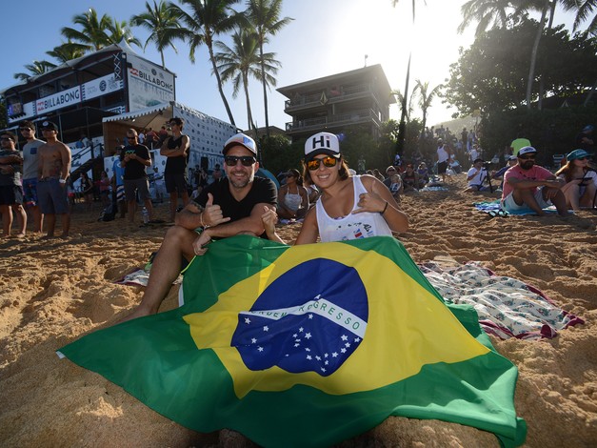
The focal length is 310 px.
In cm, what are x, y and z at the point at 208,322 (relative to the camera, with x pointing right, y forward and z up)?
(-53, 182, -58)

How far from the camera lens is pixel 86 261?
384cm

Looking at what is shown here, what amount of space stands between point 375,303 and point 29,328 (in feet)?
7.62

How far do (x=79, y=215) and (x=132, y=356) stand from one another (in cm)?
1089

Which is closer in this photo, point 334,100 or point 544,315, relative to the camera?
point 544,315

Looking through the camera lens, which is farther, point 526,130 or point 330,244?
point 526,130

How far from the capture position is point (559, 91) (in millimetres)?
21376

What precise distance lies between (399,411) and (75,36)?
113 ft

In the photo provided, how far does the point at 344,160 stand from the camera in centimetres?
276

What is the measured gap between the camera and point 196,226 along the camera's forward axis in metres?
2.42

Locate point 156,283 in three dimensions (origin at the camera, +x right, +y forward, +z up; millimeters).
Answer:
(-1023, 2241, -431)

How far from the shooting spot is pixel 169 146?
6.20 meters

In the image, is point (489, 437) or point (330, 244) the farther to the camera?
point (330, 244)

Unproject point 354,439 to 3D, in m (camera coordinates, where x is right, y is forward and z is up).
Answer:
(0.22, 1.17, -0.83)

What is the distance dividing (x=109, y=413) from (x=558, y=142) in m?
20.3

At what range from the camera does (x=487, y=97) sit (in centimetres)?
2206

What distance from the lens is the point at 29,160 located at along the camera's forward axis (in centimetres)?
576

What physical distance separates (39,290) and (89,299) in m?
0.79

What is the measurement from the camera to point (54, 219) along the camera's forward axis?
18.2 ft

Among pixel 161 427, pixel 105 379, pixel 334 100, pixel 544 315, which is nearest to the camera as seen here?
pixel 161 427

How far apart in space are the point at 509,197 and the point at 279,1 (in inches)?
923

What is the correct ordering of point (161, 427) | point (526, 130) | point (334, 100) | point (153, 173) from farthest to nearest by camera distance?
point (334, 100)
point (526, 130)
point (153, 173)
point (161, 427)

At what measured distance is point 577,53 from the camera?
19037mm
